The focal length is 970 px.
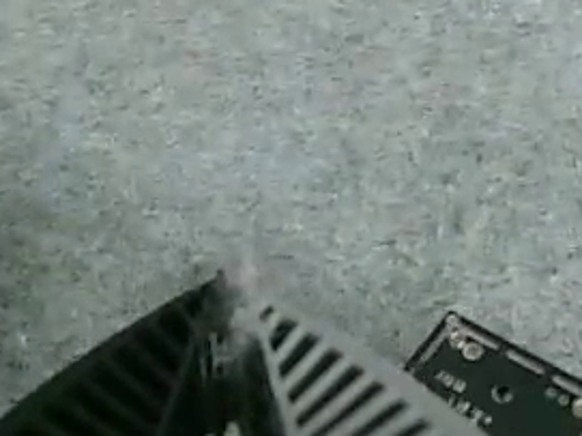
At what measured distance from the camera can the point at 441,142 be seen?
351mm

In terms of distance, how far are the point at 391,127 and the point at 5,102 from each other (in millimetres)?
145

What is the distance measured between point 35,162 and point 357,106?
0.393ft

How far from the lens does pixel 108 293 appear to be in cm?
31.9

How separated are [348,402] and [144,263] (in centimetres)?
22.4

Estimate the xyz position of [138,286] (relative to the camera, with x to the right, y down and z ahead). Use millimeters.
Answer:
(-50, 22, 321)

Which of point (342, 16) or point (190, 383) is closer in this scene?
point (190, 383)

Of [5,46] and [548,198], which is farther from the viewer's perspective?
[5,46]

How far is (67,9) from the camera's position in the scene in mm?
389

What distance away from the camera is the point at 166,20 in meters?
0.386

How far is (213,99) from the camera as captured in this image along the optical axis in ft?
1.191

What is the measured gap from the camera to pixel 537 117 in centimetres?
35.7

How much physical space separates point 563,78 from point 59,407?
30.2cm

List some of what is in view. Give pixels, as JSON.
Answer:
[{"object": "small black circuit board", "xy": [514, 402]}]

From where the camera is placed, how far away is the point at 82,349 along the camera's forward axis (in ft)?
1.013

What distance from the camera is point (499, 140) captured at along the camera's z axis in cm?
35.1

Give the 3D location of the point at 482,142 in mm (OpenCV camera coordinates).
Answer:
(69, -27, 351)
